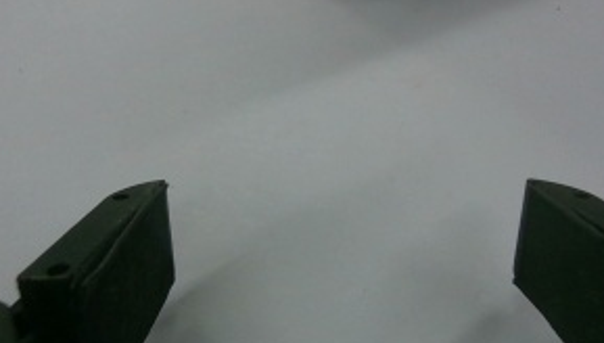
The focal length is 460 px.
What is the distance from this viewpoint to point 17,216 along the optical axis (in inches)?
4.85

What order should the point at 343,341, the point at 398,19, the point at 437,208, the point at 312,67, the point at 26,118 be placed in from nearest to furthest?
the point at 343,341 < the point at 437,208 < the point at 26,118 < the point at 312,67 < the point at 398,19

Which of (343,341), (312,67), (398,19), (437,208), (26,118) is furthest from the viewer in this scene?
(398,19)

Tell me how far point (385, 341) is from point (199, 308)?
0.04 m

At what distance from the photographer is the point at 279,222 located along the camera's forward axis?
0.12 metres

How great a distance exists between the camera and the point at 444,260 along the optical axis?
11.6 cm

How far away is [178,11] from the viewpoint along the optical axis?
0.20 m

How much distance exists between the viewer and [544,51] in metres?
0.19

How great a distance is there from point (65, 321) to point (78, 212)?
70mm

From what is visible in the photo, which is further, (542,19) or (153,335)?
(542,19)

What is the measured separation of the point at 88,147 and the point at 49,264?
86 millimetres

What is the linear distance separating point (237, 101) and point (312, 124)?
0.094 ft

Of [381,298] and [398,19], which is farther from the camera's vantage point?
[398,19]

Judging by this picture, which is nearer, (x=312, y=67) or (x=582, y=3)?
(x=312, y=67)

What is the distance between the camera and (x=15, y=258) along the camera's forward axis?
0.375ft

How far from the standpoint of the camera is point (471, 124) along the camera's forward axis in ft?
0.50

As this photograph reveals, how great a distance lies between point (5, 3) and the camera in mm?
204

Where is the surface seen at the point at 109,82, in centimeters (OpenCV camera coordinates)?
(-6.9, -3.2, 16.5)

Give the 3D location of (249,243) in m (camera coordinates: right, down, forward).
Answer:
(-0.014, 0.019, 0.119)

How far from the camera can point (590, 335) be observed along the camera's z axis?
0.07m

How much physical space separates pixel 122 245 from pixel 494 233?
3.76 inches

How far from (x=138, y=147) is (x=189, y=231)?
3.8 cm

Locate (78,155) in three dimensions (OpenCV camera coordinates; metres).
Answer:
(-0.068, -0.005, 0.139)
